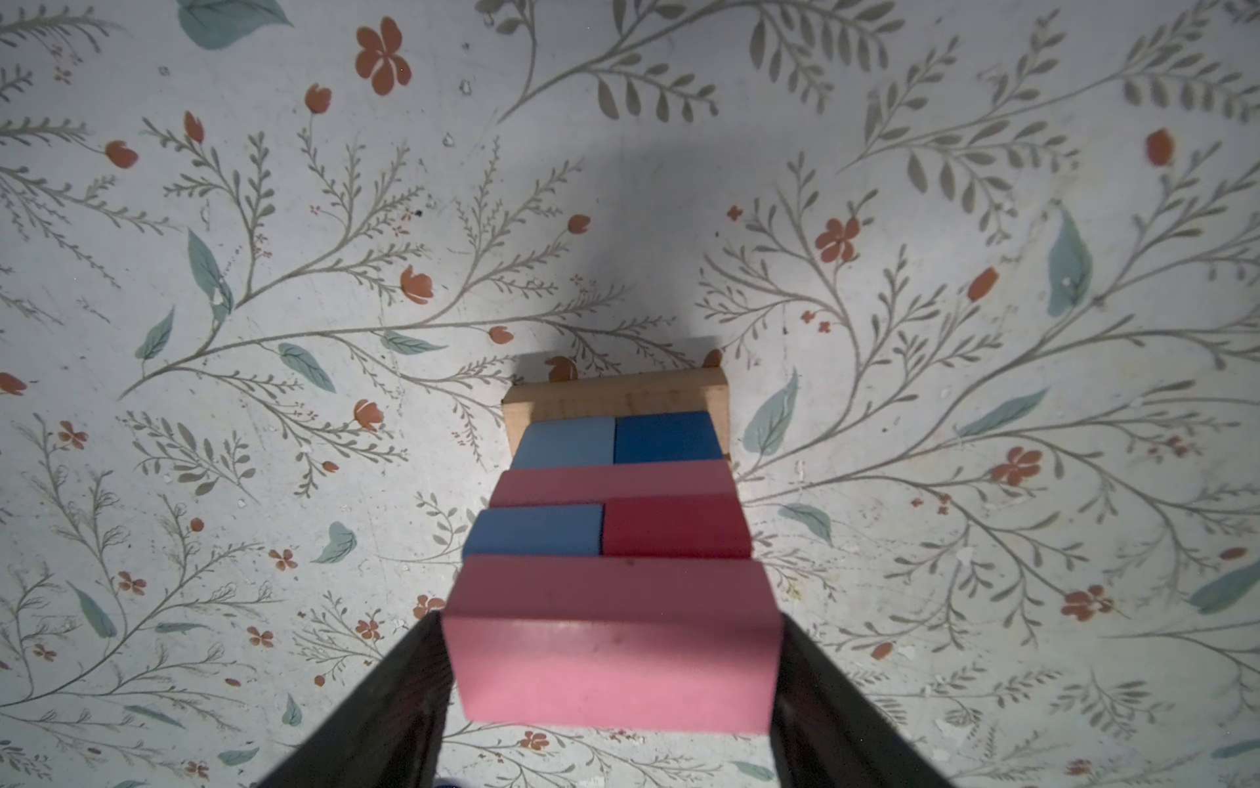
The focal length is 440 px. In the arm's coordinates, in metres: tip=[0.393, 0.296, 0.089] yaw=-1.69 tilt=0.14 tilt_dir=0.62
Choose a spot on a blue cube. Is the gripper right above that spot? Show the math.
Blue cube: pixel (531, 529)
Where the gripper would land: (602, 636)
Error right in the image ≈ -0.017 m
Error up in the image ≈ 0.017 m
Image right, in the arm's axes = (cos(yaw), sin(yaw)) = (cos(-1.69), sin(-1.69)) = (-0.119, -0.993)
Image up, in the arm's axes = (-sin(yaw), cos(yaw)) = (0.993, -0.119)
Move = error right * image right + error up * image up = -0.017 * (-0.119, -0.993) + 0.017 * (0.993, -0.119) = (0.019, 0.015) m
New position = tip + move = (0.393, 0.296) + (0.019, 0.015) = (0.412, 0.311) m
Length of the move = sqrt(0.019^2 + 0.015^2) = 0.024 m
Lined up (within 0.02 m)? 0.024 >= 0.02, so no
